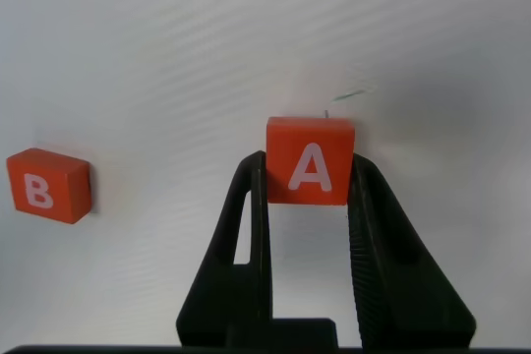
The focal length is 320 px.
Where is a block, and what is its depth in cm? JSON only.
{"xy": [50, 185], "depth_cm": 14.6}
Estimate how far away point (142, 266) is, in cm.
18.0
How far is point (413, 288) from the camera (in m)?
0.069
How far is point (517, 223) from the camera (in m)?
0.140
